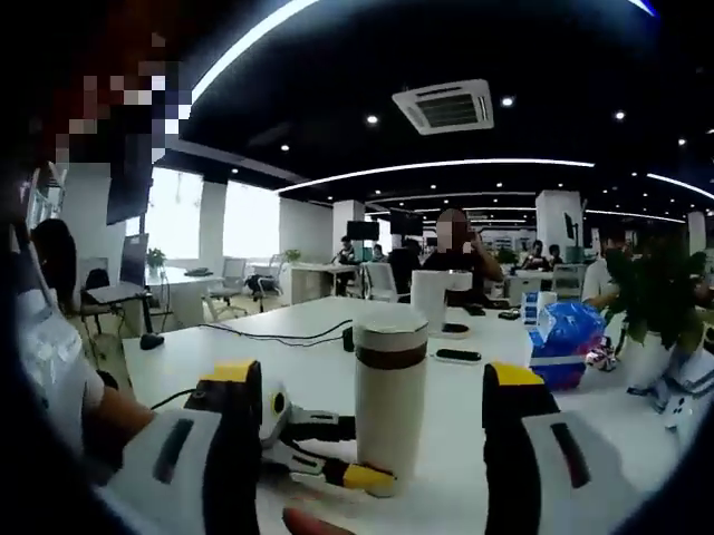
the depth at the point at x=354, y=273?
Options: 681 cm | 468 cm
468 cm
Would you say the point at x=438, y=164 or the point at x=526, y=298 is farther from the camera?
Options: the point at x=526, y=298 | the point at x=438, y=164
the point at x=438, y=164
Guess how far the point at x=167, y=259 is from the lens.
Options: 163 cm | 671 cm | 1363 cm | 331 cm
331 cm
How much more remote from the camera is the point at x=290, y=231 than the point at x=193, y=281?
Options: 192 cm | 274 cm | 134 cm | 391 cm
391 cm
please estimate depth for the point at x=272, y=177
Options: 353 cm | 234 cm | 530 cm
530 cm
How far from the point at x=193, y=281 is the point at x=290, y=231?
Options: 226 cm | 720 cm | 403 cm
403 cm
